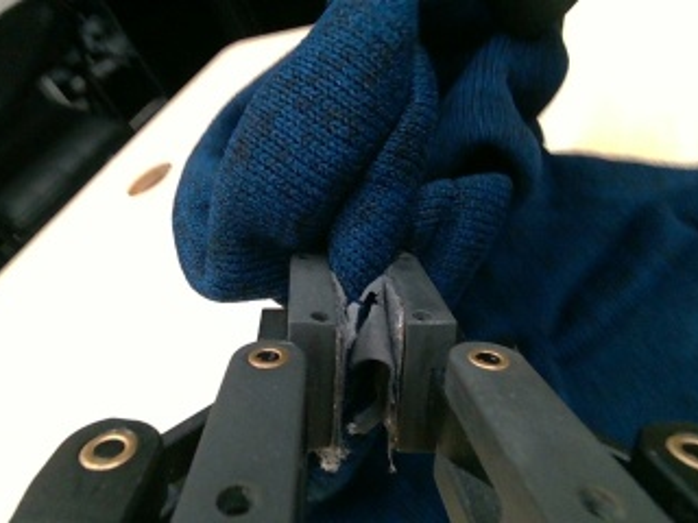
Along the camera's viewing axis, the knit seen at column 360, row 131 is 9.0 cm out.
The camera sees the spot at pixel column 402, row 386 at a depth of 8.3 cm.
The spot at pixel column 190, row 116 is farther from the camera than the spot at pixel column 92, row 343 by 19.1 cm.
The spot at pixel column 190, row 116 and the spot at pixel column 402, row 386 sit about 45.7 cm from each other.
